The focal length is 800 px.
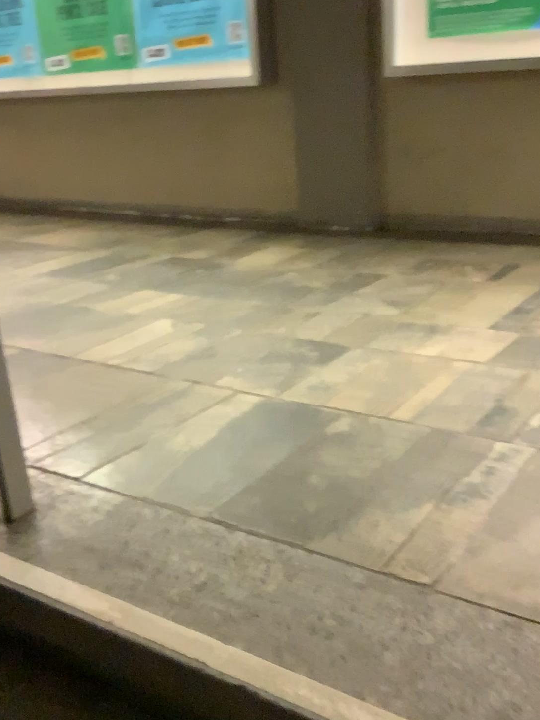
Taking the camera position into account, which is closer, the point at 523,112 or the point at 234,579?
the point at 234,579

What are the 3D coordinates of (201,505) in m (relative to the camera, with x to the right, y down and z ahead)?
(-0.14, 0.29, 1.57)

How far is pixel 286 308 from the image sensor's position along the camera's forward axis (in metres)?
2.87

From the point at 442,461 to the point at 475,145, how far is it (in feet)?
8.44

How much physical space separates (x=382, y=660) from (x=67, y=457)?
965 mm

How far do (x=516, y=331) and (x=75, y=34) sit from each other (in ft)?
12.2

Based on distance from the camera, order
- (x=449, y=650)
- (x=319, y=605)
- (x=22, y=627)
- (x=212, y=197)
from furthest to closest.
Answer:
1. (x=212, y=197)
2. (x=22, y=627)
3. (x=319, y=605)
4. (x=449, y=650)

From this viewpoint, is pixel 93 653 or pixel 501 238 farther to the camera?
pixel 501 238

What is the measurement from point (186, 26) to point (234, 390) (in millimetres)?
3156

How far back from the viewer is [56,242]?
14.4 feet

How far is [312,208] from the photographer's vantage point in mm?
4397

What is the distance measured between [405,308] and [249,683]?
1853 millimetres

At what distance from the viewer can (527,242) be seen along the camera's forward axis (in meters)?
3.70

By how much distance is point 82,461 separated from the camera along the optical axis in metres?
1.79

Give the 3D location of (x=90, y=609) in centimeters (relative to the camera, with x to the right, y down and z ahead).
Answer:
(-29, 40, 129)

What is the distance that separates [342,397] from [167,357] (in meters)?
0.65

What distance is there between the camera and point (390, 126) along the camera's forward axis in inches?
159

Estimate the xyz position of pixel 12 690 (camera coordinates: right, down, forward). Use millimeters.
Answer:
(-434, 557, 1334)

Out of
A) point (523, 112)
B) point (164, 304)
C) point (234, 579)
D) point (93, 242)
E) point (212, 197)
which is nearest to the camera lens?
point (234, 579)

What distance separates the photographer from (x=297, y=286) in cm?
315

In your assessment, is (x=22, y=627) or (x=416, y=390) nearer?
(x=22, y=627)

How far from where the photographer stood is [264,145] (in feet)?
15.0

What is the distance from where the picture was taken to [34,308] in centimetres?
311
